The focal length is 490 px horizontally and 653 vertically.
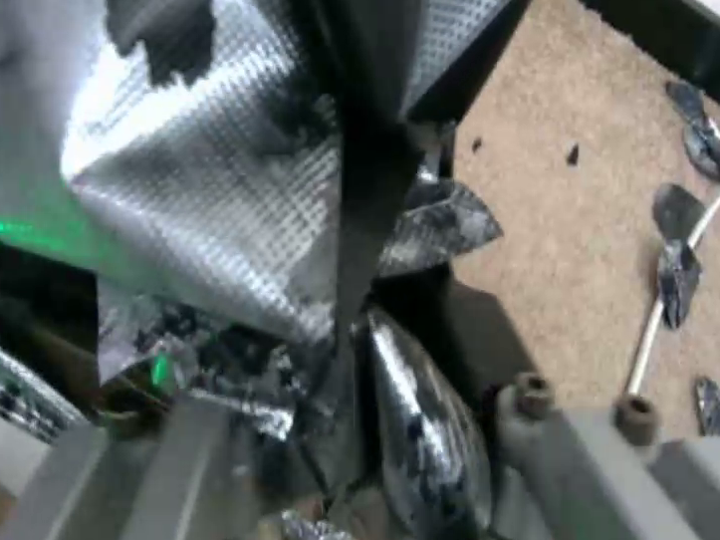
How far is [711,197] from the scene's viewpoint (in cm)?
51.4

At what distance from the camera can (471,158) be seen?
0.446 metres

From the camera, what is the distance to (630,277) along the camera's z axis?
0.452 metres

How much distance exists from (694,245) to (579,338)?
0.153m

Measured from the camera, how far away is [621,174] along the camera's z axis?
0.492 meters

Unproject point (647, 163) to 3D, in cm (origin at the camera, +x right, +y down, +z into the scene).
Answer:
(28.7, -8.0, 50.7)

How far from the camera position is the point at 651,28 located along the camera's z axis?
1.800 ft

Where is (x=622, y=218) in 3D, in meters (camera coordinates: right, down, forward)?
(0.245, -0.036, 0.473)

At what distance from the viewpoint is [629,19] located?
0.552 meters

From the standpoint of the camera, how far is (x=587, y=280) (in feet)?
1.438

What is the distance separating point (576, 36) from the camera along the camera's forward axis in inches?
21.31

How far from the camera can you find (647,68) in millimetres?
556

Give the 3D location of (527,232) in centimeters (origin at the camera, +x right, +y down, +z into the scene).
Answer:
(14.5, -2.5, 43.7)
